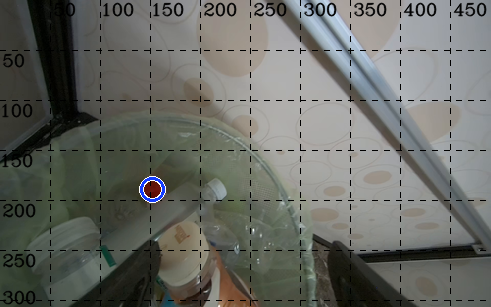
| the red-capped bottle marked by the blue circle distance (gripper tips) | 209 mm |
